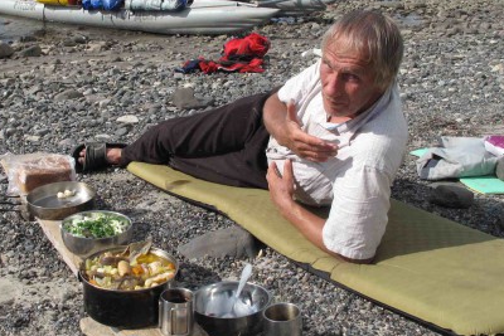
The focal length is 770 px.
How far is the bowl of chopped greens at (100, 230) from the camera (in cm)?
415.4
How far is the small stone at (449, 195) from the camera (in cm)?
500.0
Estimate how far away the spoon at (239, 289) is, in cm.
354.3
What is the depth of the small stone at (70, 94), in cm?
899.2
